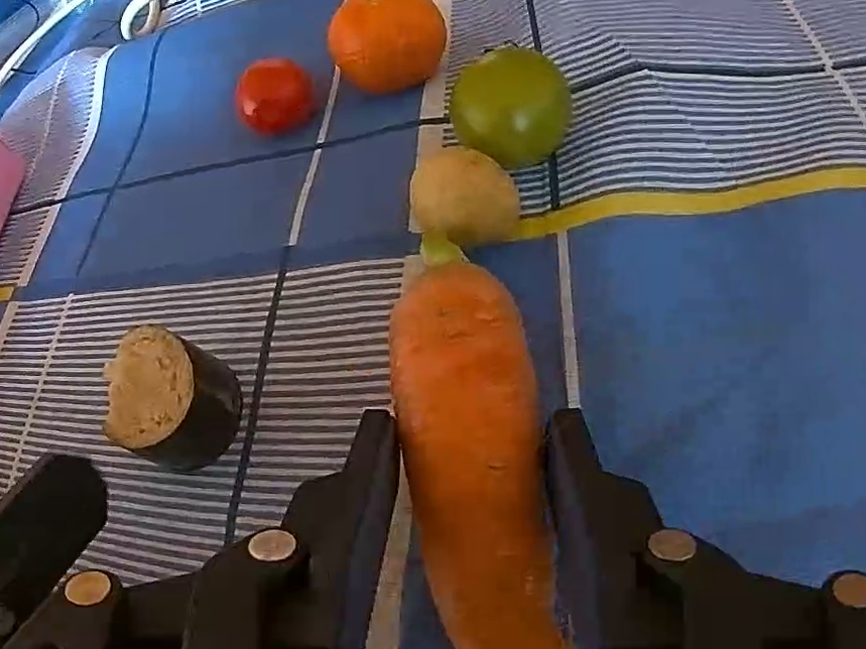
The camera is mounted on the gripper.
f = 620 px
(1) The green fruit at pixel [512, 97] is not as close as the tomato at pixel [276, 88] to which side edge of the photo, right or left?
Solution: left
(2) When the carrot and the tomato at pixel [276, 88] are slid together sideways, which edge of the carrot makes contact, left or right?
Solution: left
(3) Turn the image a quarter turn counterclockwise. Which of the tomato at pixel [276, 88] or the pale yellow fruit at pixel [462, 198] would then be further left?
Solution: the tomato
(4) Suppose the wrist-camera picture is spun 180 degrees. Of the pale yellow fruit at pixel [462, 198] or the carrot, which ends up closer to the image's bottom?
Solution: the pale yellow fruit
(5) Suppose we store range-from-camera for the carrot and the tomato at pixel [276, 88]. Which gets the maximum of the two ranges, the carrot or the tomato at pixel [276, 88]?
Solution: the tomato
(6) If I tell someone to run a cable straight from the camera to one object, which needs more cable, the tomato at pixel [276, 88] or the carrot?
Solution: the tomato
